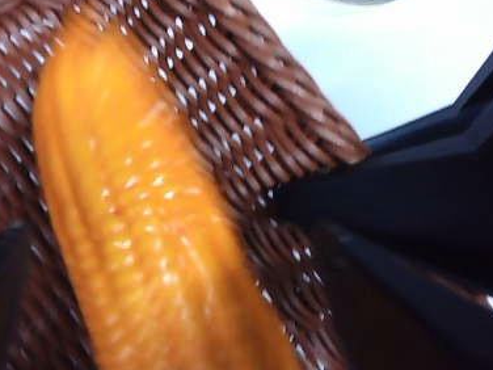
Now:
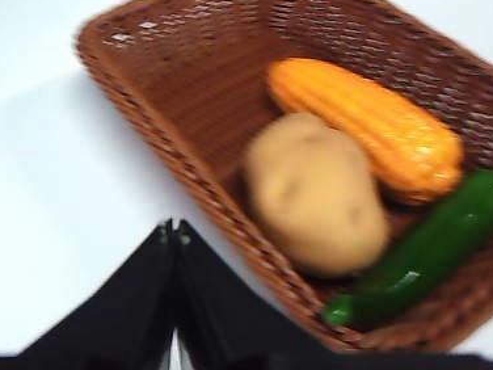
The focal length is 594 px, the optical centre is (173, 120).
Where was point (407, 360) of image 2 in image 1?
on the gripper
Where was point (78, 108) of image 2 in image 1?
out of view
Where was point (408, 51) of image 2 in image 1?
hidden
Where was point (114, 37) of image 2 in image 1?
out of view
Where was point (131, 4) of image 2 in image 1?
out of view
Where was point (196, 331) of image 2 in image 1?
on the gripper
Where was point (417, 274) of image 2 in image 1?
out of view
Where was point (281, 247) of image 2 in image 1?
out of view
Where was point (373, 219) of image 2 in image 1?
out of view
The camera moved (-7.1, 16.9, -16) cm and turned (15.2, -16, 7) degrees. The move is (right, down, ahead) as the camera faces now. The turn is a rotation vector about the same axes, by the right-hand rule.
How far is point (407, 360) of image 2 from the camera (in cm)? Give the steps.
In image 1: it moves with the camera, so can't triangulate
Estimated depth: about 5.7 cm
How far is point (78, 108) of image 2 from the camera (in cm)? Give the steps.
In image 1: out of view, so can't triangulate
Estimated depth: about 44.4 cm
